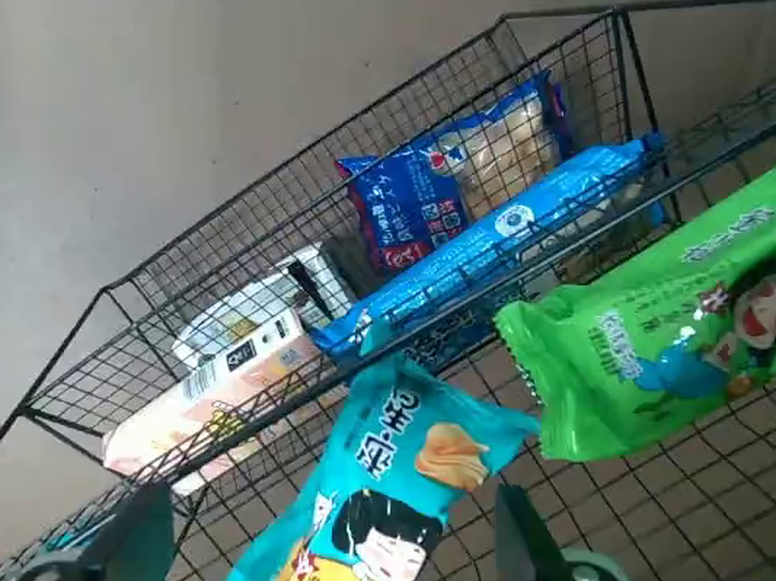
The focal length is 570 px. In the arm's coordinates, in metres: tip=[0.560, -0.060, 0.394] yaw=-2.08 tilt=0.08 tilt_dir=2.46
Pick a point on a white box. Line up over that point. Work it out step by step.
White box: pixel (242, 344)
Where the gripper would land: (337, 491)
Offset right in the image ≈ -0.074 m
Offset up in the image ≈ -0.015 m (measured parallel to the ground, though from here the point appears above the landing spot)
Image right, in the arm's axes = (cos(yaw), sin(yaw)) = (cos(-2.08), sin(-2.08)) = (-0.487, -0.873)
Image up, in the arm's axes = (-sin(yaw), cos(yaw)) = (0.873, -0.487)
Move = offset right × image right + offset up × image up = -0.074 × (-0.487, -0.873) + (-0.015) × (0.873, -0.487) = (0.023, 0.072) m
Target = tip + move = (0.560, -0.060) + (0.023, 0.072) = (0.583, 0.012) m
Distance to move = √(0.023² + 0.072²) = 0.076 m
Already lined up (within 0.02 m)? 0.076 ≥ 0.02, so no
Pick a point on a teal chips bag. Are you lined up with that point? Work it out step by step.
Teal chips bag: pixel (367, 503)
Where the gripper would land: (337, 491)
Offset right in the image ≈ 0.008 m
Offset up in the image ≈ -0.001 m
Image right, in the arm's axes = (cos(yaw), sin(yaw)) = (cos(-2.08), sin(-2.08)) = (-0.487, -0.873)
Image up, in the arm's axes = (-sin(yaw), cos(yaw)) = (0.873, -0.487)
Move = offset right × image right + offset up × image up = 0.008 × (-0.487, -0.873) + (-0.001) × (0.873, -0.487) = (-0.005, -0.006) m
Target = tip + move = (0.560, -0.060) + (-0.005, -0.006) = (0.555, -0.066) m
Distance to move = √((-0.005)² + (-0.006)²) = 0.008 m
Lined up (within 0.02 m)? 0.008 < 0.02, so yes
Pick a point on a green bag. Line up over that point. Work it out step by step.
Green bag: pixel (686, 322)
Where the gripper would land: (337, 491)
Offset right in the image ≈ 0.089 m
Offset up in the image ≈ 0.048 m
Image right, in the arm's axes = (cos(yaw), sin(yaw)) = (cos(-2.08), sin(-2.08)) = (-0.487, -0.873)
Image up, in the arm's axes = (-sin(yaw), cos(yaw)) = (0.873, -0.487)
Move = offset right × image right + offset up × image up = 0.089 × (-0.487, -0.873) + 0.048 × (0.873, -0.487) = (-0.001, -0.101) m
Target = tip + move = (0.560, -0.060) + (-0.001, -0.101) = (0.559, -0.161) m
Distance to move = √((-0.001)² + (-0.101)²) = 0.101 m
Already lined up (within 0.02 m)? 0.101 ≥ 0.02, so no
